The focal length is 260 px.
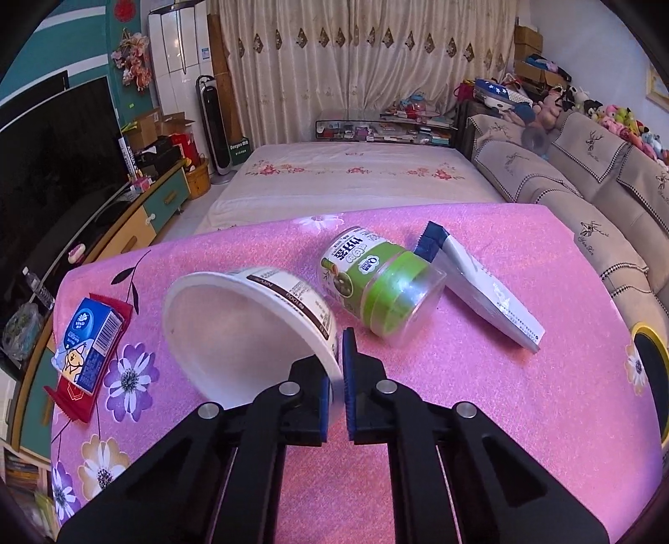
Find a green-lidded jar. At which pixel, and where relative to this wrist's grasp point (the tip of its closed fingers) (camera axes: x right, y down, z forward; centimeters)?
(376, 285), offset (2.4, -3.0, 0.5)

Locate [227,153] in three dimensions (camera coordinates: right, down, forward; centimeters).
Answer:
(-88.9, -103.3, 188.1)

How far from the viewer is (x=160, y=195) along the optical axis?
52.14 inches

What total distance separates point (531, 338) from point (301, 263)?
0.585ft

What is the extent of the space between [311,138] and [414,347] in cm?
252.9

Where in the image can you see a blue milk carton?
(88,339)

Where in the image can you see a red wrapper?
[71,402]

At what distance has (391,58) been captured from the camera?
1.692m

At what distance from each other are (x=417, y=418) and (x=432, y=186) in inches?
60.86

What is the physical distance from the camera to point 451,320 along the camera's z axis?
16.5 cm

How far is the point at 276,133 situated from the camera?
7.304 feet

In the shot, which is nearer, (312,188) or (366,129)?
(312,188)

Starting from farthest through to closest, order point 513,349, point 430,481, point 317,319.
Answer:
point 513,349 > point 317,319 > point 430,481

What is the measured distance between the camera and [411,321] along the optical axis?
0.447 feet

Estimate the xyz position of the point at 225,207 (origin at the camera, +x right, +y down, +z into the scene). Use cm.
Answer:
(-58.8, -37.9, 130.9)

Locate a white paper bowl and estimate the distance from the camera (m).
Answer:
[251, 327], 0.123 m

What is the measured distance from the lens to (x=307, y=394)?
0.078m

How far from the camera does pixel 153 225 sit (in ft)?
4.227

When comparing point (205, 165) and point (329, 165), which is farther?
point (205, 165)

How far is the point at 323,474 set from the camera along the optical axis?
0.105 metres

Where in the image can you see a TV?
[54, 159]

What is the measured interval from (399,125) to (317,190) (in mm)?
1249

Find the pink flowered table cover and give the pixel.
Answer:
(481, 398)
